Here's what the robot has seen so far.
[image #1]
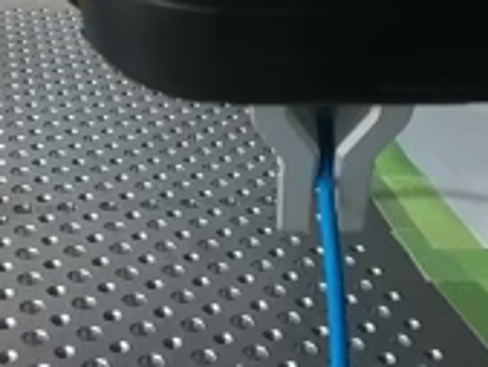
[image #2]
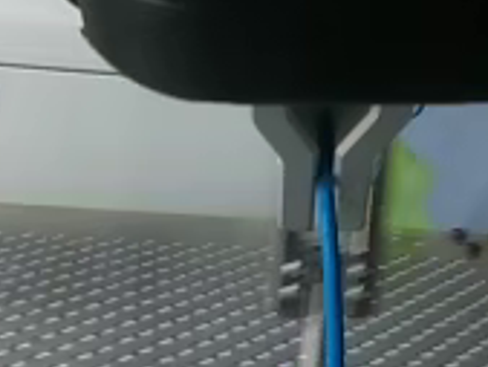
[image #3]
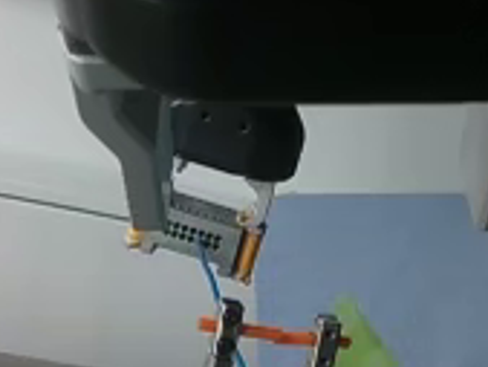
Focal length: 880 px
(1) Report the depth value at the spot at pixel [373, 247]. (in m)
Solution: 1.008
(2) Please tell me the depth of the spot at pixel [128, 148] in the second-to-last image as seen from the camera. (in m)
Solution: 1.100
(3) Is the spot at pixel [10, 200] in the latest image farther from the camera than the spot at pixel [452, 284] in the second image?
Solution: Yep.
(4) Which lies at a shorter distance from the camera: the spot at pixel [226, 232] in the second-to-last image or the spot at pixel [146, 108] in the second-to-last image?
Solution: spot at pixel [226, 232] in the second-to-last image
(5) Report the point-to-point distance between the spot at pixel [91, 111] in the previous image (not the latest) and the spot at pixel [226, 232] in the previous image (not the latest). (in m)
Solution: 0.499
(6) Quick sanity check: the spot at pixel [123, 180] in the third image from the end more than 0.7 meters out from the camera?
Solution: Nope.
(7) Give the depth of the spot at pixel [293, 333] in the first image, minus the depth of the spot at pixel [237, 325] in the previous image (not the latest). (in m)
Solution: -0.143
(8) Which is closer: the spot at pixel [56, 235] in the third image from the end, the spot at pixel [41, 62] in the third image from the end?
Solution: spot at pixel [56, 235] in the third image from the end
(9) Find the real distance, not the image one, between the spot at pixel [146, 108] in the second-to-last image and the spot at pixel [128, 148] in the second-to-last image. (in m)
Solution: 0.056
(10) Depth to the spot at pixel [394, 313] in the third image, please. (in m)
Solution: 0.941
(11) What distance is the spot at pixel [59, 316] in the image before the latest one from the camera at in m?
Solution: 0.476
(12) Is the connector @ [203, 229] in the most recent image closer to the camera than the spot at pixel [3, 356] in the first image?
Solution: Nope.
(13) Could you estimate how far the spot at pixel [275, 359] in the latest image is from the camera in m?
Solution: 0.889
